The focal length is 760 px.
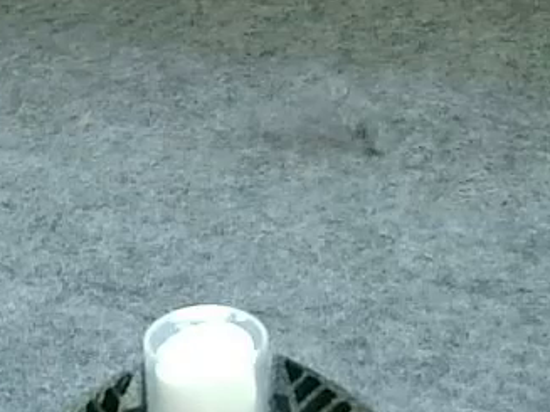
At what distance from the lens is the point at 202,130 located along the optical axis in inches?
11.67

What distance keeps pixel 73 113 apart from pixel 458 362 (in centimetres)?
18.0

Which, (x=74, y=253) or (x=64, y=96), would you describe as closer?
(x=74, y=253)

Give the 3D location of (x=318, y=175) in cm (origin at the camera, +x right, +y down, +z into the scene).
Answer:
(1.6, -1.1, 27.7)

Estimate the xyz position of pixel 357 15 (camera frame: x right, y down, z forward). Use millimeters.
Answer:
(35, -82, 345)

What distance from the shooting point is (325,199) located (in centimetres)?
26.8

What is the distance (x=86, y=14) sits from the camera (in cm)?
35.6

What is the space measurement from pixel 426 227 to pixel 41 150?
0.485 ft

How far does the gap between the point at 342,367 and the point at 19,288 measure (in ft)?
0.358

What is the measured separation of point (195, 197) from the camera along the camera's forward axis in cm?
27.1

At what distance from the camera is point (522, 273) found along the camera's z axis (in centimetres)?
24.3

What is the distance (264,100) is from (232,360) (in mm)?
200

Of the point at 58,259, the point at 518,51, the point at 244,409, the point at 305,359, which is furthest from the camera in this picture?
the point at 518,51

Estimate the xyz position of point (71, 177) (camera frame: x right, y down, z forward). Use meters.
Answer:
(-0.076, -0.011, 0.281)

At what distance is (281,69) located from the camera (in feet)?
1.051

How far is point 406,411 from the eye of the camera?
0.210m

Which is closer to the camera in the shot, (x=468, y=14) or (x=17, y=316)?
(x=17, y=316)

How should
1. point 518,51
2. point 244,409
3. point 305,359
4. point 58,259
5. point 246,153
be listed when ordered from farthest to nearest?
point 518,51, point 246,153, point 58,259, point 305,359, point 244,409

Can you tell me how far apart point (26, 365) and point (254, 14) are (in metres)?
0.196

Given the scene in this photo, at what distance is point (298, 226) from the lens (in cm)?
26.0

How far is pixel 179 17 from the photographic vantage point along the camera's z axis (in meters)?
0.351

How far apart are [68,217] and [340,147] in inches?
4.06

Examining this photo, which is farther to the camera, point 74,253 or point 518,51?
point 518,51
